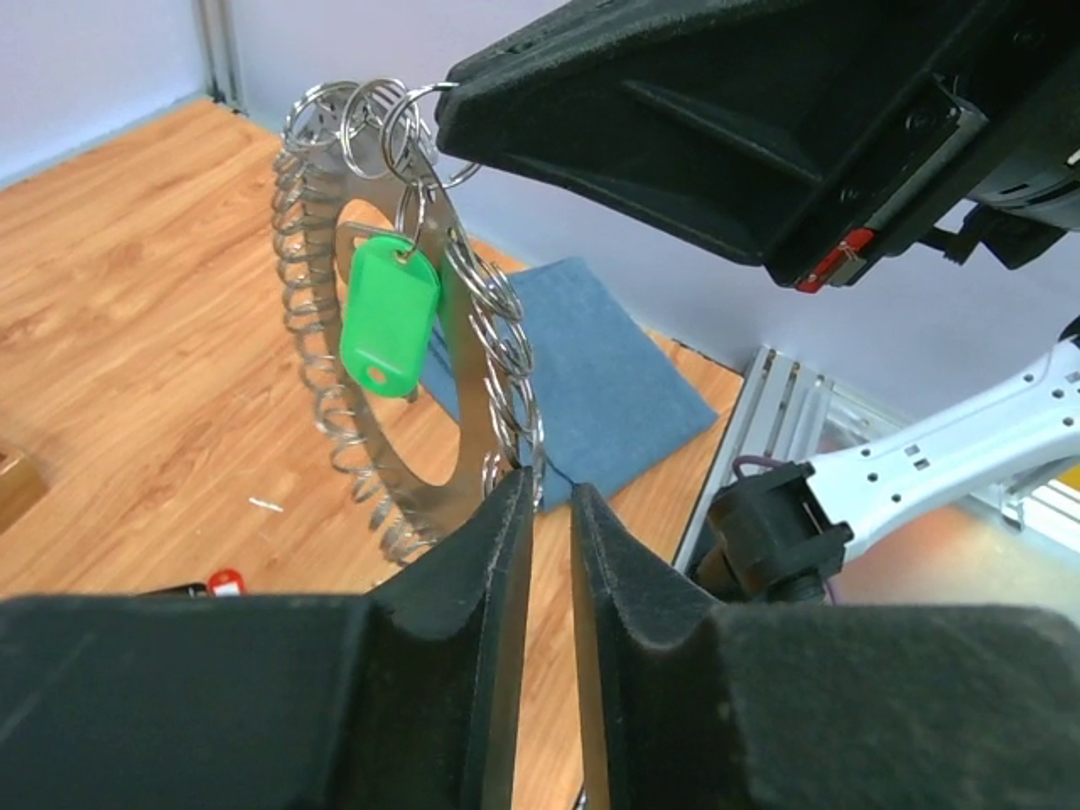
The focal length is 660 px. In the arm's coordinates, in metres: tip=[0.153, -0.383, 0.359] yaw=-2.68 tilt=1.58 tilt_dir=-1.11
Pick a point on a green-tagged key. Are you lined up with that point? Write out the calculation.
Green-tagged key: at (392, 304)
Spot straight below the gripper: (423, 792)
Error right in the image ~ -0.042 m
Error up in the image ~ 0.033 m
Image right, in the arm's axes = (cos(yaw), sin(yaw)) = (cos(-2.68), sin(-2.68)) = (-0.895, -0.445)
Image up, in the arm's axes = (-sin(yaw), cos(yaw)) = (0.445, -0.895)
Move = error right * image right + error up * image up = -0.042 * (-0.895, -0.445) + 0.033 * (0.445, -0.895) = (0.052, -0.011) m
Goal = tip + move = (0.153, -0.383) + (0.052, -0.011) = (0.205, -0.394) m
Distance to move = sqrt(0.052**2 + (-0.011)**2) = 0.053 m
Lined up (within 0.02 m)? 0.053 >= 0.02, so no
